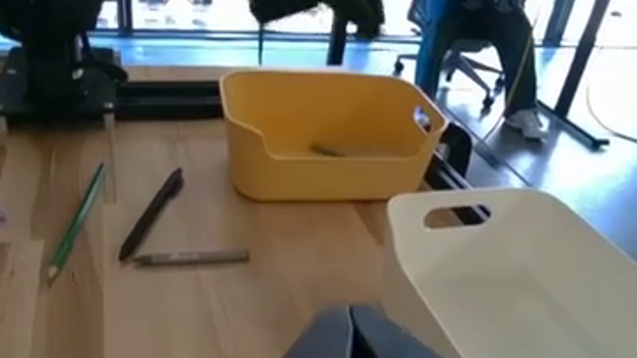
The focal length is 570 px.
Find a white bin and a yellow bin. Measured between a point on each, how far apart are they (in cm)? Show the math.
White bin: pixel (553, 307), depth ≈ 41.6 cm
Yellow bin: pixel (327, 136), depth ≈ 62.0 cm
Offset across the image ≈ 22.3 cm
Depth offset = 62.0 - 41.6 = 20.4 cm
Distance = √(offset across the image² + depth offset²) = √(22.3² + 20.4²) = 30.2 cm
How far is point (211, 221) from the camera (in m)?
0.489
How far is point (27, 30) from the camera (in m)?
0.565
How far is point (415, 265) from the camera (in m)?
0.422
